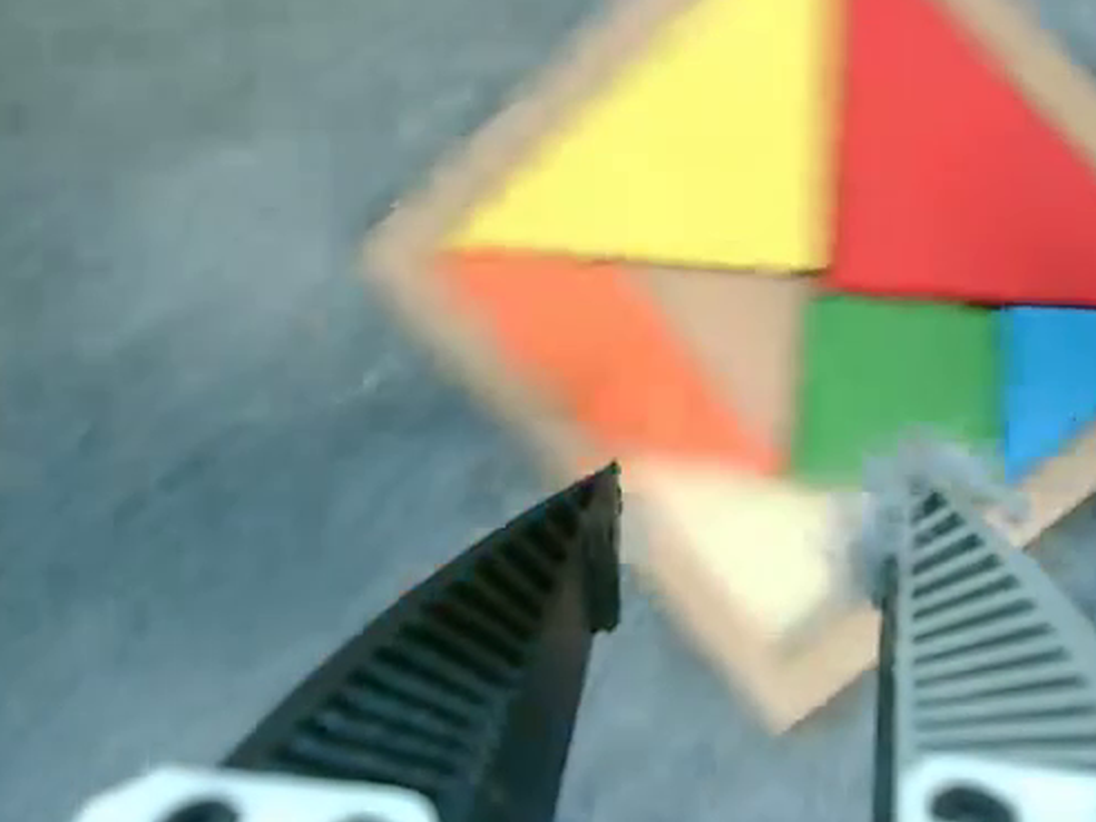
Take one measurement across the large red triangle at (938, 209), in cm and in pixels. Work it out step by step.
True size ≈ 4.4 cm
Edge pixels: (852, 291), (1037, 115)
Apparent size = sqrt((1037 - 852)^2 + (291 - 115)^2) = 255 px
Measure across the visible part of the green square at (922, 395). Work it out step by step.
True size ≈ 3.5 cm
Edge pixels: (801, 387), (999, 400)
Apparent size = sqrt((999 - 801)^2 + (400 - 387)^2) = 198 px
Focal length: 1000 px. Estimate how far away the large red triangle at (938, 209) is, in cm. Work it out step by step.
Depth = focal length * true size / apparent size = 1000 * 4.4 / 255 = 17.3 cm
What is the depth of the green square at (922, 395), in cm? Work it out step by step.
Depth = focal length * true size / apparent size = 1000 * 3.5 / 198 = 17.7 cm
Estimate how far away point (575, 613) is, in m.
0.115
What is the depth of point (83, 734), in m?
0.209
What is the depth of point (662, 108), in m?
0.183
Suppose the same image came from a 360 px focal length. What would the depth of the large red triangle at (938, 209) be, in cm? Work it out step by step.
Depth = focal length * true size / apparent size = 360 * 4.4 / 255 = 6.2 cm
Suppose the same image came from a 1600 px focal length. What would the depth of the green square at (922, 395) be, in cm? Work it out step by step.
Depth = focal length * true size / apparent size = 1600 * 3.5 / 198 = 28.3 cm
